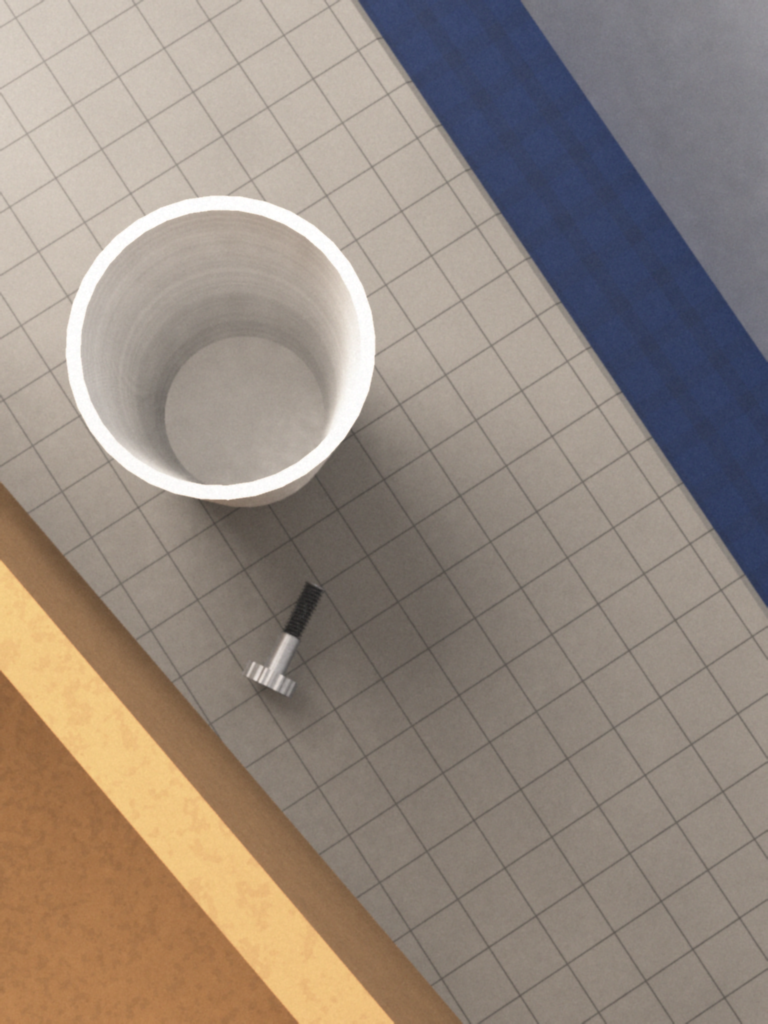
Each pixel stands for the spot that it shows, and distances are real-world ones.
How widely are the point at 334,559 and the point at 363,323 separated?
10.6cm

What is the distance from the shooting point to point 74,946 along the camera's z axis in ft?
1.878

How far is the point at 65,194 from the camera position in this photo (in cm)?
60.0

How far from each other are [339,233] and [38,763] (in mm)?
162

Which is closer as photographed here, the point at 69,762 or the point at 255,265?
the point at 255,265

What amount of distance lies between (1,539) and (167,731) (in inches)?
1.84

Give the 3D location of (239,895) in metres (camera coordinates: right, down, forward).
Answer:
(-0.023, 0.062, 0.360)

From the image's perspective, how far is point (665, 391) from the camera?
124.3cm

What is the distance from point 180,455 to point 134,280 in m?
0.079

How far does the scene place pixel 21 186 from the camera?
600 mm

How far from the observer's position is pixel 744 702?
0.584 meters

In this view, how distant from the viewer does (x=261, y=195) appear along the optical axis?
600mm

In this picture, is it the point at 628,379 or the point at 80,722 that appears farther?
the point at 628,379

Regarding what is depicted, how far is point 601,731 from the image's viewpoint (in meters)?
0.583

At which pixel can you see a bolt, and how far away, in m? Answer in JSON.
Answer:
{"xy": [286, 645], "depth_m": 0.575}

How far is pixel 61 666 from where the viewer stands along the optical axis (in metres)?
0.365

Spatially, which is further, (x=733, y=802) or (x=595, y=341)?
(x=595, y=341)

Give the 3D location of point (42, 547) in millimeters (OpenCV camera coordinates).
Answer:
(-80, 8, 521)
